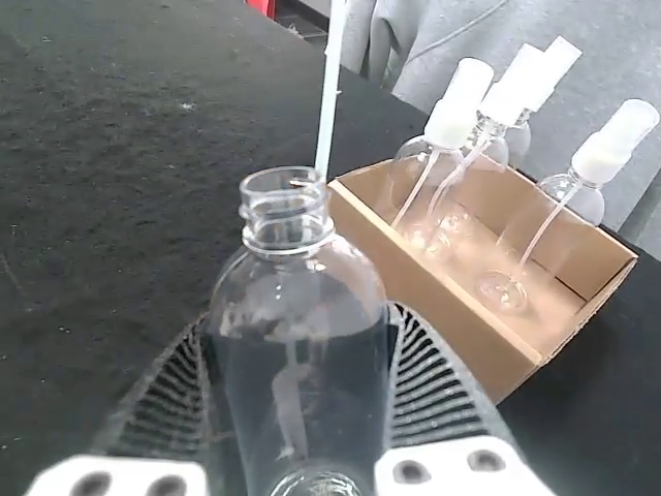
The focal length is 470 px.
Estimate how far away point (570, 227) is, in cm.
28.3
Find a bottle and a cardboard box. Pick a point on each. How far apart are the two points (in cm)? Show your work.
Bottle: pixel (296, 312), depth ≈ 10.2 cm
Cardboard box: pixel (501, 346), depth ≈ 22.9 cm
Difference in the image plane ≈ 9.8 cm
Depth difference = 22.9 − 10.2 = 12.7 cm
Total distance = √(difference in the image plane² + depth difference²) = √(9.8² + 12.7²) = 16.0 cm
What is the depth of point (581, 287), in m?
0.328
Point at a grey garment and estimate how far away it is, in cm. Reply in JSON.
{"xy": [409, 51], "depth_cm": 67.2}
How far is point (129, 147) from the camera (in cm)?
34.3
